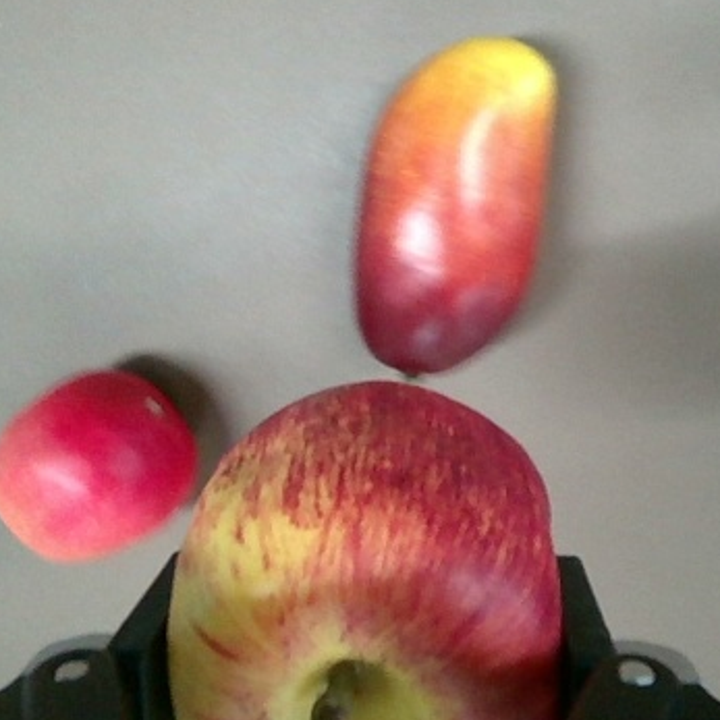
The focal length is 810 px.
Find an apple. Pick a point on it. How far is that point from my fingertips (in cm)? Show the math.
Where the fingertips would meet: pixel (375, 615), depth ≈ 16.4 cm
Apple: pixel (366, 625), depth ≈ 11.6 cm
Ahead = object depth − fingertip depth = 11.6 − 16.4 = -4.8 cm
Right of the fingertips ≈ 0.2 cm
Down from the fingertips ≈ -1.7 cm
Distance = √(ahead² + right² + down²) = √((-4.8)² + 0.2² + (-1.7)²) = 5.1 cm
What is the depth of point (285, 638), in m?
0.116
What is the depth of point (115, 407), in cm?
31.6
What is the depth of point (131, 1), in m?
0.322
